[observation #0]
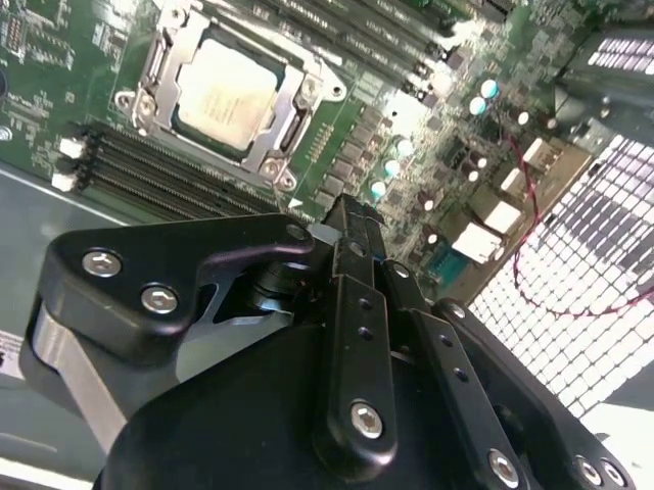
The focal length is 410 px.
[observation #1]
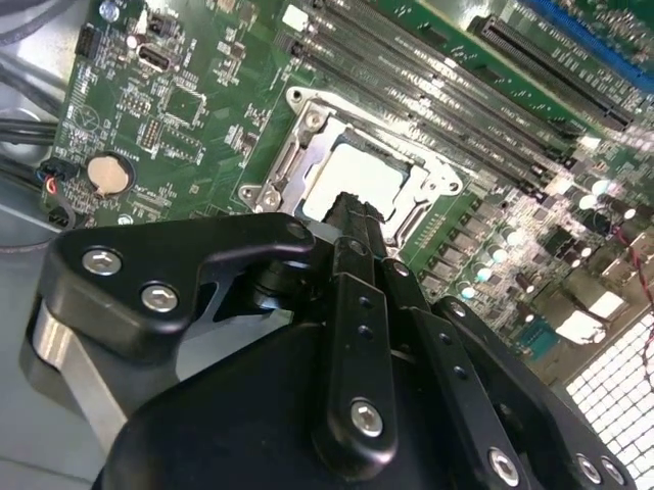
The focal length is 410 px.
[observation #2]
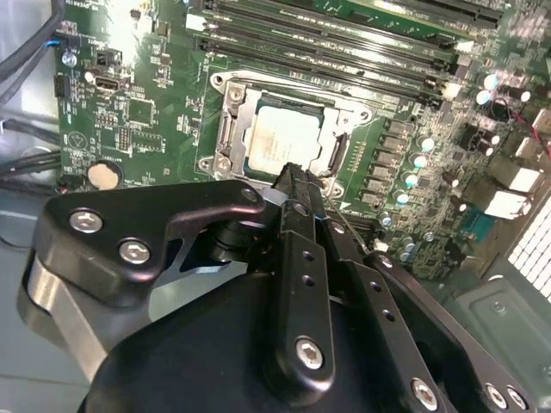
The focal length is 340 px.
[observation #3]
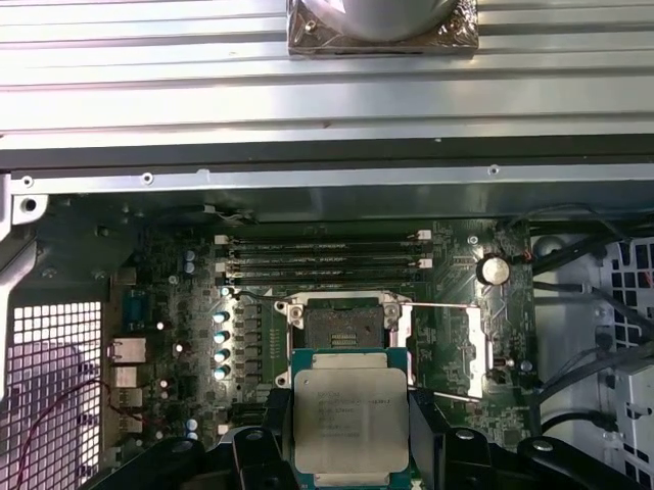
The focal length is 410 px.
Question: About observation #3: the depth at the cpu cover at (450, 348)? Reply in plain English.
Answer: It's 300 millimeters away.

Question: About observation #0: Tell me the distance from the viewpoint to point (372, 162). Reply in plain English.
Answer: Point (372, 162) sits about 224 millimeters away.

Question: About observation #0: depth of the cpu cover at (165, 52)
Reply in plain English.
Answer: The camera is 191 millimeters from the cpu cover at (165, 52).

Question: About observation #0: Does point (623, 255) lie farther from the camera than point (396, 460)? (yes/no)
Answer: yes

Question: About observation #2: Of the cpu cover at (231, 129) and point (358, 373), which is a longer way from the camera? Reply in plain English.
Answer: The cpu cover at (231, 129) is the farther one.

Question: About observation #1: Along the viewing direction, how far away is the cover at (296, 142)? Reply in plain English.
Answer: The depth is 197 millimeters.

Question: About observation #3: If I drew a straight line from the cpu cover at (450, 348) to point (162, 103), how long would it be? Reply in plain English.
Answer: It comes to 307 millimeters.

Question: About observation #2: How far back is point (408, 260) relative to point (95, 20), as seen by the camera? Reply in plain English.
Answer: 84 millimeters more distance.

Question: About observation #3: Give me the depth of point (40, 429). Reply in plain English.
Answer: That's 213 millimeters.

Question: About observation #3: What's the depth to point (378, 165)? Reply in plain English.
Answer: Somewhere near 161 millimeters.

